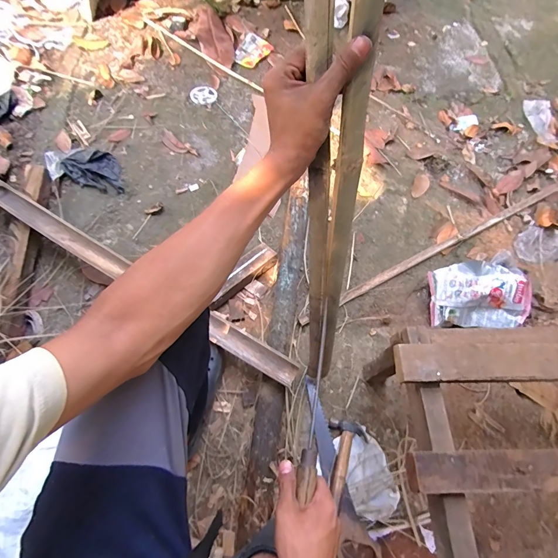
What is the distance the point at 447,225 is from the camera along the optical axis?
1.069 metres

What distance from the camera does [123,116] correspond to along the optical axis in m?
1.237

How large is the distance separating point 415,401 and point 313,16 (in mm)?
580

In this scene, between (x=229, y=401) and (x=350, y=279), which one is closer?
(x=229, y=401)

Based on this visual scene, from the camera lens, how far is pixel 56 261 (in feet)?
3.204

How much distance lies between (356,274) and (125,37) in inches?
54.95

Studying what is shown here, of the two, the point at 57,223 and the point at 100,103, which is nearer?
the point at 57,223

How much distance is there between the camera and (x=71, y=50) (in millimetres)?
1354

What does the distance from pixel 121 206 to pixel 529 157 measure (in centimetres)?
139.6

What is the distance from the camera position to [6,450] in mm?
220

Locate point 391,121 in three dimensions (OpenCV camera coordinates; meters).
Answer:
(0.419, -0.587, 1.259)

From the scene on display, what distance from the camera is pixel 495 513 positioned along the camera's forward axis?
76.4cm

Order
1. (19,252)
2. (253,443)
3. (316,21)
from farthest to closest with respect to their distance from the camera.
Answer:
(19,252) > (253,443) > (316,21)

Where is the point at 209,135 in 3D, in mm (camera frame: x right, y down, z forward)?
(-245, -508, 1193)

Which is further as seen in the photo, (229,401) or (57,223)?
(57,223)

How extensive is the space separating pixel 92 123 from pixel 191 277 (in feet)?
3.896

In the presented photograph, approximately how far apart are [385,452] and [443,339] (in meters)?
0.334

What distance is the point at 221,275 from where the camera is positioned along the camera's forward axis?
13.31 inches

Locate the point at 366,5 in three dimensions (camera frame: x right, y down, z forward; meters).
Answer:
(0.074, -0.232, 0.286)

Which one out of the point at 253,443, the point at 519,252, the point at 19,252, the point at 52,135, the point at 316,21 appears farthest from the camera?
the point at 52,135

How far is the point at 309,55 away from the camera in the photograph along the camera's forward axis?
0.316 meters

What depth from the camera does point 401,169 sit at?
3.780 feet

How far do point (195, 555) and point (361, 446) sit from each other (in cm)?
49.9
